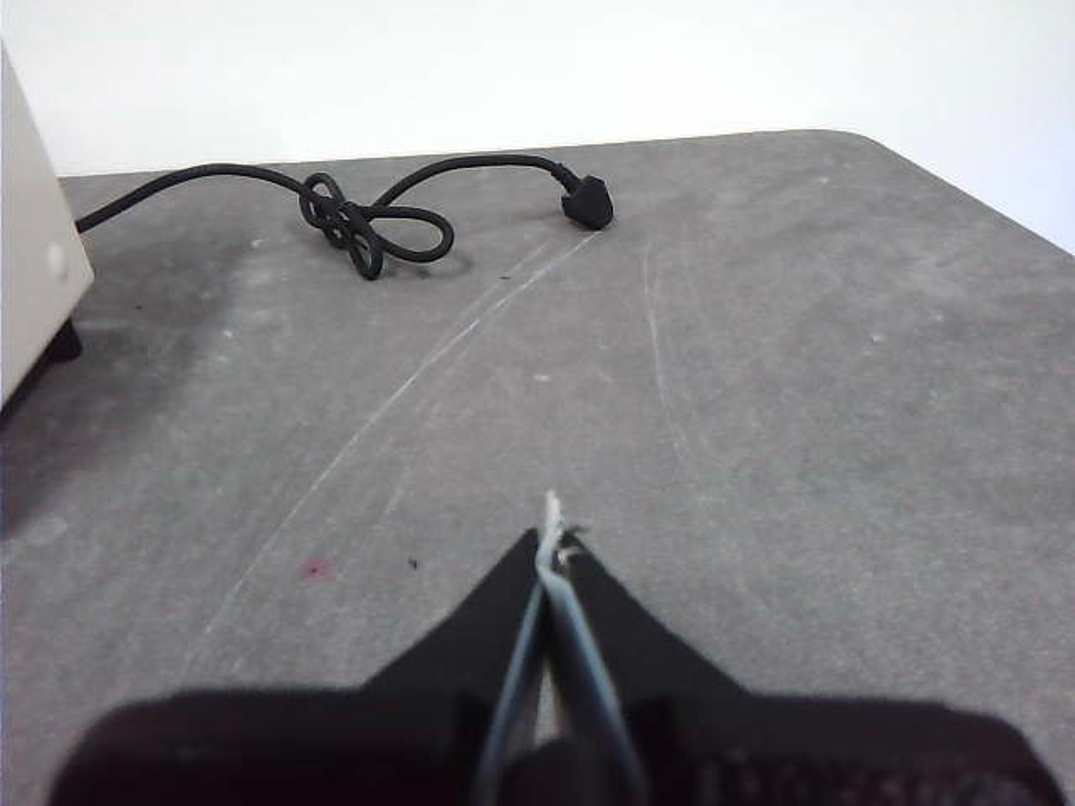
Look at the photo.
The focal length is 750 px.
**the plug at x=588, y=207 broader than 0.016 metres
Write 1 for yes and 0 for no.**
1

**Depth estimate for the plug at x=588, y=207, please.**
That's 550 millimetres.

